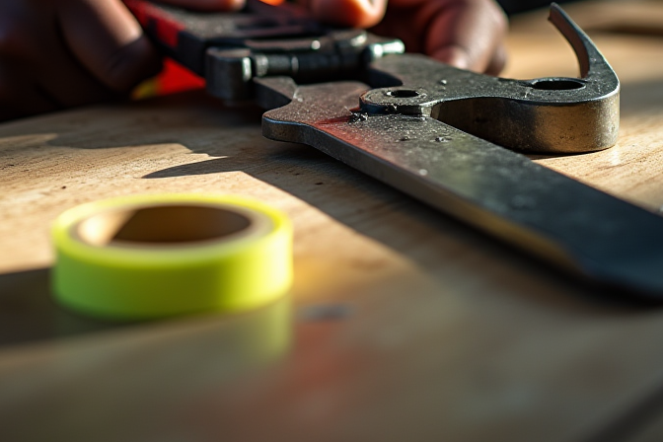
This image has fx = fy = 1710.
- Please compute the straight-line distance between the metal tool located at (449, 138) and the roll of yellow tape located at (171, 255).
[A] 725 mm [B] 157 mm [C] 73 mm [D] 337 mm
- B
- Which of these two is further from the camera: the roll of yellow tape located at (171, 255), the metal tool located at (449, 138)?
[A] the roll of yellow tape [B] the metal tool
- B
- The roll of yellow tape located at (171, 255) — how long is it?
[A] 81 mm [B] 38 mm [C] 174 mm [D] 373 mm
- A
